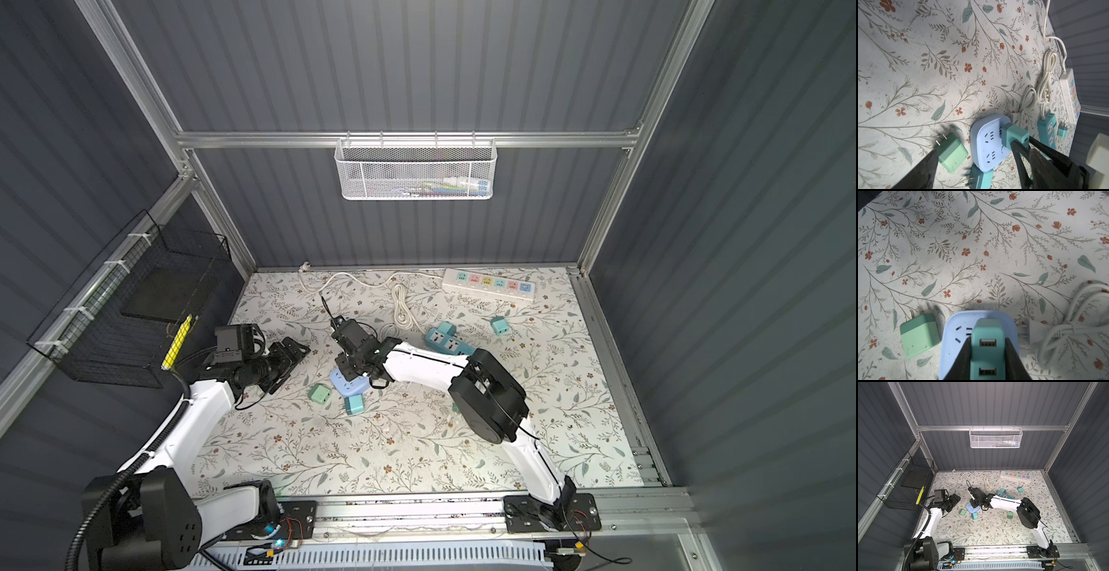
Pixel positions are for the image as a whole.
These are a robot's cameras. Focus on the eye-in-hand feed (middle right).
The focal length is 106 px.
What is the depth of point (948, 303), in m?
0.179
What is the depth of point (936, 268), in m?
0.198
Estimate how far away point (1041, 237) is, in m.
0.193
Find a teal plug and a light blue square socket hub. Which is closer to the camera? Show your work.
Teal plug: at (986, 338), depth: about 7.9 cm
Light blue square socket hub: at (954, 346), depth: about 13.3 cm
Depths: 7.9 < 13.3
Closer: teal plug
